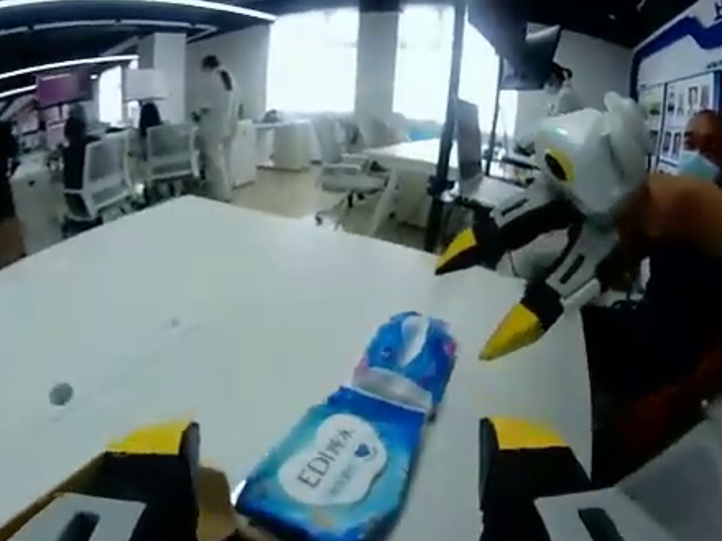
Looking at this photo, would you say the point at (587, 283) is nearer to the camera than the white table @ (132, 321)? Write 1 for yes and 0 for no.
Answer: 1
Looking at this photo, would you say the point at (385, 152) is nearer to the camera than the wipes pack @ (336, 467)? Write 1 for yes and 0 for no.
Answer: 0
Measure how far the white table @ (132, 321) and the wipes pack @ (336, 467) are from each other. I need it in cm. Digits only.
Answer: 39.9
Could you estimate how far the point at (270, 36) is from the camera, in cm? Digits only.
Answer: 453.0
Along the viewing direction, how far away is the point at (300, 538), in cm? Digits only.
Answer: 19.6
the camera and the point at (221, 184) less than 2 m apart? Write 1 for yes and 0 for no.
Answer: 0
